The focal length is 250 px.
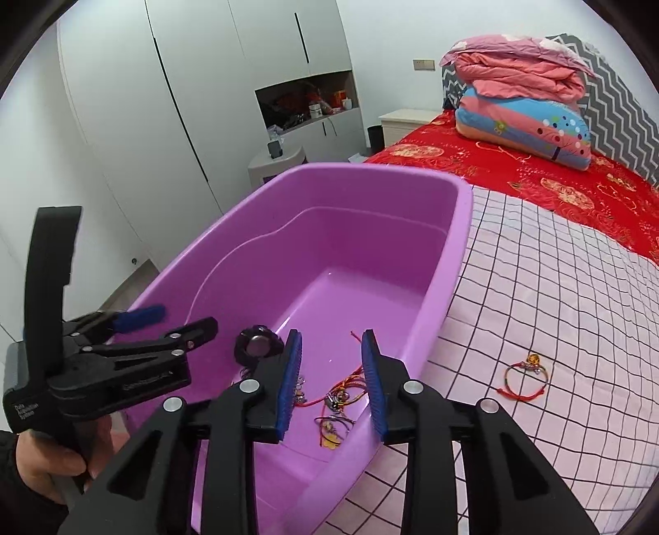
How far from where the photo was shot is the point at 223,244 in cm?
27.6

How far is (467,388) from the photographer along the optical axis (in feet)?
0.831

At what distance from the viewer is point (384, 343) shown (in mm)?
324

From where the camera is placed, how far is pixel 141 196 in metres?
0.994

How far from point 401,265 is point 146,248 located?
4.524ft

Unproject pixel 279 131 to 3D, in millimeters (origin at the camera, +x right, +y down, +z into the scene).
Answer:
(-361, -1045, 1522)

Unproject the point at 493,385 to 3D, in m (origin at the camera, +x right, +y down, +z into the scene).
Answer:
(0.200, 0.129, 0.245)

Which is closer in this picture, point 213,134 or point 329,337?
point 329,337

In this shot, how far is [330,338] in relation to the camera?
0.347 metres

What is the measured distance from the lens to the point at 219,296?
28.5cm

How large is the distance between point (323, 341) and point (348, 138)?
2095 millimetres

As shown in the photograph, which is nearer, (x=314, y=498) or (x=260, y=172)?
(x=314, y=498)

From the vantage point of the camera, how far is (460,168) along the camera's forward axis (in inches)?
25.73

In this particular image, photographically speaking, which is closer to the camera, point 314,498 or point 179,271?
point 314,498

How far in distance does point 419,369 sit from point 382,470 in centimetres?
19.0

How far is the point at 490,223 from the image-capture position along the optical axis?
44.4cm

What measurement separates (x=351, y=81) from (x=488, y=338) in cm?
231.8
